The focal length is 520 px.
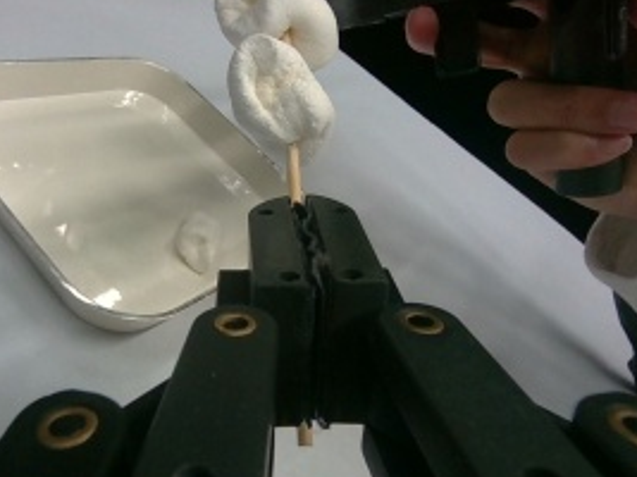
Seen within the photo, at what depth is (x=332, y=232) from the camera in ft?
0.32

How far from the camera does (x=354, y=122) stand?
0.45 meters

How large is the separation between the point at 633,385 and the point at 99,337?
36.6 centimetres

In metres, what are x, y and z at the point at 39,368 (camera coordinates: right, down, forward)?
(-0.091, 0.043, 0.159)

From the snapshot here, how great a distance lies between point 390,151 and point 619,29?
0.26 meters

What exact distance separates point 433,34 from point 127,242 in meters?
0.16

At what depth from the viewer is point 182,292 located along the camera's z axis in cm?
21.3

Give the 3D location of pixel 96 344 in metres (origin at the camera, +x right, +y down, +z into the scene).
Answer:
(-0.079, 0.038, 0.176)

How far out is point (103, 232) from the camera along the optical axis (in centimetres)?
21.1

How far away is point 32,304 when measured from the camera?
0.17 metres

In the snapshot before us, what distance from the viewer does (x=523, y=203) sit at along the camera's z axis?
0.53m

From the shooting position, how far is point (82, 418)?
5.6cm

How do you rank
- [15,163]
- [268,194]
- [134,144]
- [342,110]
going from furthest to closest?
1. [342,110]
2. [268,194]
3. [134,144]
4. [15,163]

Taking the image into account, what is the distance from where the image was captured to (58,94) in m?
0.26

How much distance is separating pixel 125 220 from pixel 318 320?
0.543 ft

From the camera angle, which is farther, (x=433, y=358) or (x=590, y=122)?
(x=590, y=122)

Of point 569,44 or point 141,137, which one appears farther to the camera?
point 141,137

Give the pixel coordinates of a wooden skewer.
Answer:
(292,172)
